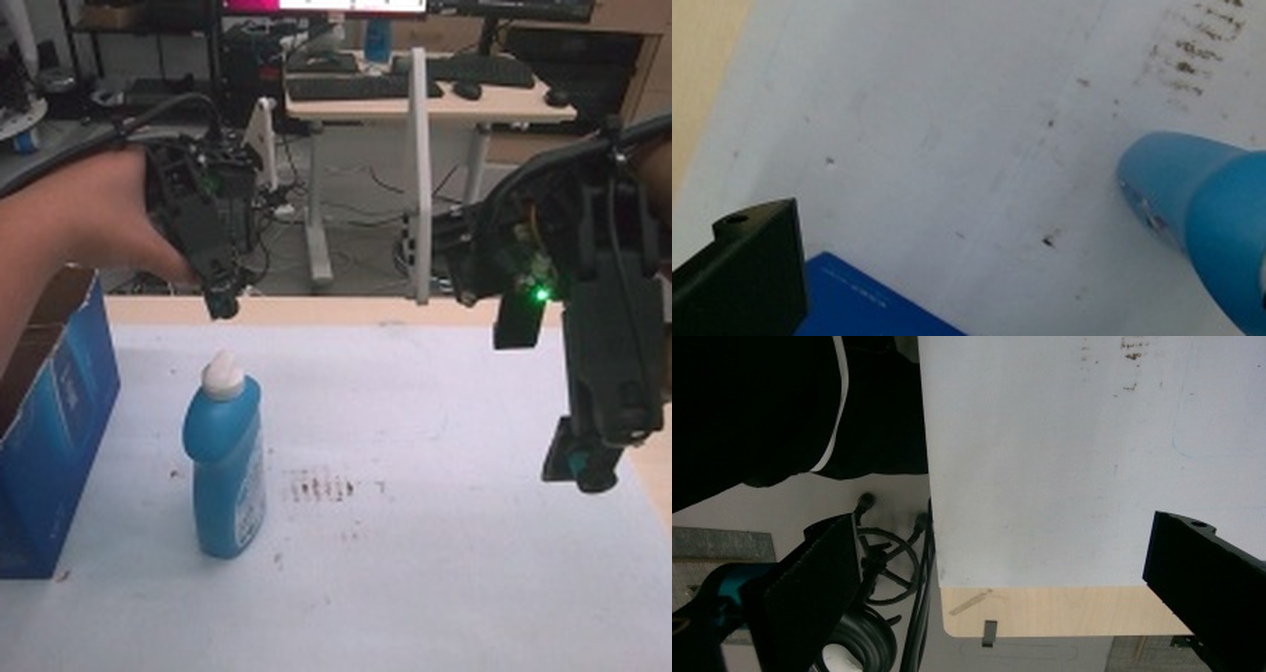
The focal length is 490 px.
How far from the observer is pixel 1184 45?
29.0 cm

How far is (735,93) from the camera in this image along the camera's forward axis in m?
0.344

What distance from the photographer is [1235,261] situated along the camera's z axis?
0.136 metres

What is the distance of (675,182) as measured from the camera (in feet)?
1.203

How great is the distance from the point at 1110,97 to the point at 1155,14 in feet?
0.177

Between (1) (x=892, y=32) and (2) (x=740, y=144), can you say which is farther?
(2) (x=740, y=144)

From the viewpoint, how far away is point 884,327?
286 millimetres

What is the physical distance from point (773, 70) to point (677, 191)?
120 mm

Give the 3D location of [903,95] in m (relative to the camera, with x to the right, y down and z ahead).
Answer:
(-0.042, -0.047, 0.323)

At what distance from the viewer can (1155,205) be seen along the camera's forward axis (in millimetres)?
199

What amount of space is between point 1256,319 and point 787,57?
1.012ft

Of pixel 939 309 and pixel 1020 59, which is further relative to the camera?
pixel 939 309

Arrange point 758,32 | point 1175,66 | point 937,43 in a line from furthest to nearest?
point 758,32 > point 937,43 > point 1175,66

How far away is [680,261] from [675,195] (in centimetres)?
4.8

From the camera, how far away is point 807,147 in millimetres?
338

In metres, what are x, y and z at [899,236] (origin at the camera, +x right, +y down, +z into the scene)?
(-0.047, 0.047, 0.333)

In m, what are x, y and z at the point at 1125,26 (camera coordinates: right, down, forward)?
(0.094, -0.085, 0.295)

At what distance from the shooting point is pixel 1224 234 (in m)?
0.139

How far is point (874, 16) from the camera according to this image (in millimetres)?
322

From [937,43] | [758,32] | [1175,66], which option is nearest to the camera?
[1175,66]

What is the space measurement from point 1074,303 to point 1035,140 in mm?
111

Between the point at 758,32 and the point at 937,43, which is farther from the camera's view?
the point at 758,32

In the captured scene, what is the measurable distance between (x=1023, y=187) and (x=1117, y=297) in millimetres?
95
